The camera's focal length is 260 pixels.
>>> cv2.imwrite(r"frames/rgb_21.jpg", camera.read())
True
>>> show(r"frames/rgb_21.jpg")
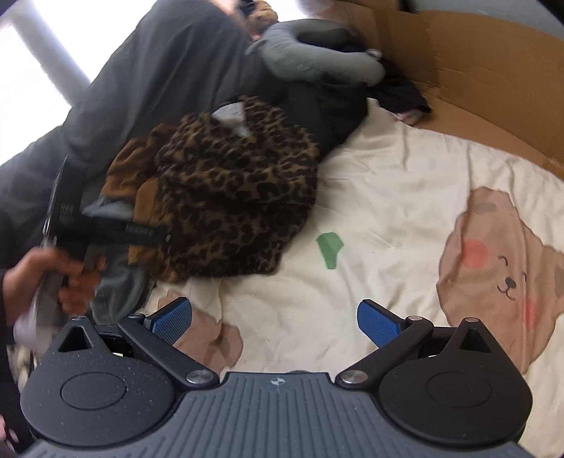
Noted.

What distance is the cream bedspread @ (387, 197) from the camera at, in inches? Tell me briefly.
Roughly 12.0 inches.

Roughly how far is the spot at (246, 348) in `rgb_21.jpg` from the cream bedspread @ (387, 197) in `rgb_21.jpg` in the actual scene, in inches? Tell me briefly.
Around 10.0 inches, point to point.

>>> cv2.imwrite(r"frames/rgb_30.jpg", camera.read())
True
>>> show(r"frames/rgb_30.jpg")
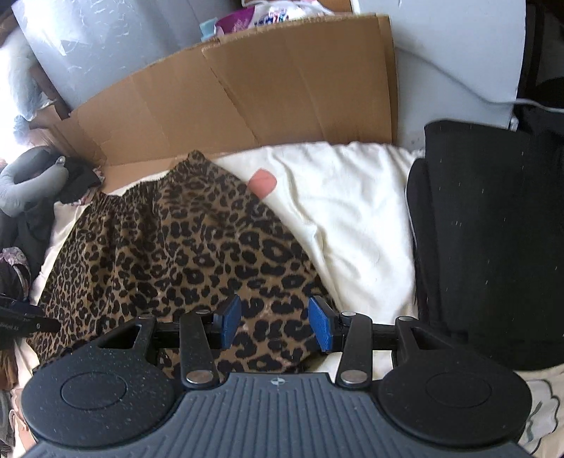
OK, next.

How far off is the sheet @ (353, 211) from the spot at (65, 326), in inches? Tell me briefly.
Close to 20.1 inches.

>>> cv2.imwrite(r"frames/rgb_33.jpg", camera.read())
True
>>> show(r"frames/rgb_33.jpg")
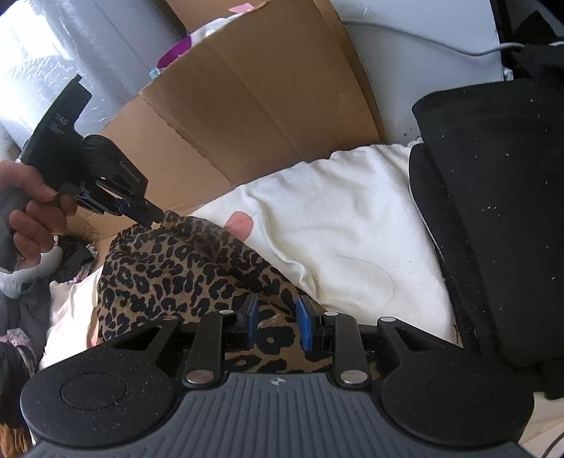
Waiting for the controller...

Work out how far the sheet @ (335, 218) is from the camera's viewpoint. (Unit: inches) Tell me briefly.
I'd estimate 9.8 inches.

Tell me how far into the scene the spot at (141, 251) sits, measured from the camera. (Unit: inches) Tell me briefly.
The depth is 13.2 inches.

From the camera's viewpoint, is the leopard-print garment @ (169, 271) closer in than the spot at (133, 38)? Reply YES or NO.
YES

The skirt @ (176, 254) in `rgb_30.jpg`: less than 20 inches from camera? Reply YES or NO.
YES

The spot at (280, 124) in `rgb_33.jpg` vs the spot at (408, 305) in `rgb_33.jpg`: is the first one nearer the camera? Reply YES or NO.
NO

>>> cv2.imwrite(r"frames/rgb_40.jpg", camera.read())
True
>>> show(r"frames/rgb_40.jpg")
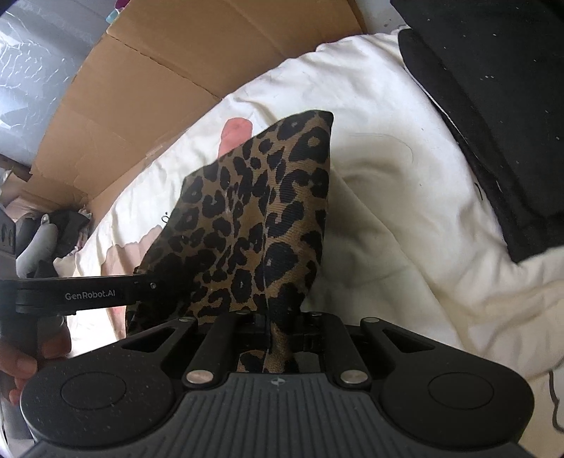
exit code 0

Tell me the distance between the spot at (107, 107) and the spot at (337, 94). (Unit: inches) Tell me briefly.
I get 13.0 inches.

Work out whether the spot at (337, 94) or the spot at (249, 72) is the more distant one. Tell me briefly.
The spot at (249, 72).

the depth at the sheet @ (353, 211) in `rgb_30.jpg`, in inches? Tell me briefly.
Maybe 11.6 inches.

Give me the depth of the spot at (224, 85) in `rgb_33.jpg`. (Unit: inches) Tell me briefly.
It's roughly 10.2 inches from the lens.

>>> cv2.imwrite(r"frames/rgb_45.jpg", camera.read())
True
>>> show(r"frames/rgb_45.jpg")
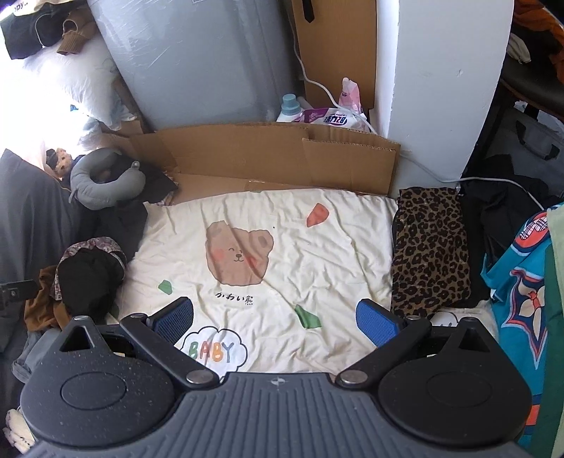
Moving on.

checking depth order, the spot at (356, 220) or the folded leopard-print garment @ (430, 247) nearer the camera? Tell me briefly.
The nearer one is the folded leopard-print garment @ (430, 247).

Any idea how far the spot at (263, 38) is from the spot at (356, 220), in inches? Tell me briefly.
Somewhere around 21.6 inches.

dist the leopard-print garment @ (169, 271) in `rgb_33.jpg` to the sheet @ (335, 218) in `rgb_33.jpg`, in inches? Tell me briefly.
About 7.9 inches apart.

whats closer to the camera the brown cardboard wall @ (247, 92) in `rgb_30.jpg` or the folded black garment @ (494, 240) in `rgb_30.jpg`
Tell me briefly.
It's the folded black garment.

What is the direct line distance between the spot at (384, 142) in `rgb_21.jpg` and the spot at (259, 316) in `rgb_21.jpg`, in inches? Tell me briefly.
Estimated: 12.3 inches.

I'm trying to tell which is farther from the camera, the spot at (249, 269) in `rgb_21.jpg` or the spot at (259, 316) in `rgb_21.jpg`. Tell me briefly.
The spot at (249, 269) in `rgb_21.jpg`.

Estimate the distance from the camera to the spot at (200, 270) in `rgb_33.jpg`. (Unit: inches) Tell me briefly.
The camera is 10.8 inches from the spot at (200, 270) in `rgb_33.jpg`.

